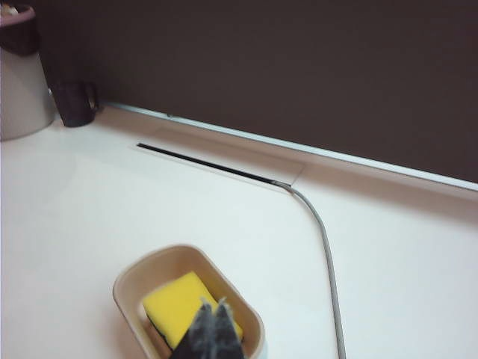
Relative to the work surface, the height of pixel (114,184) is 0.0 cm.
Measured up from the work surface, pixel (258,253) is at 0.0 cm.
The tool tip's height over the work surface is 28.4 cm.
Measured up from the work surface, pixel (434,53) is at 22.5 cm.
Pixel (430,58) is 21.7 cm above the work surface.
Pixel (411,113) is 12.9 cm above the work surface.
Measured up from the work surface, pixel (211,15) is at 25.8 cm.
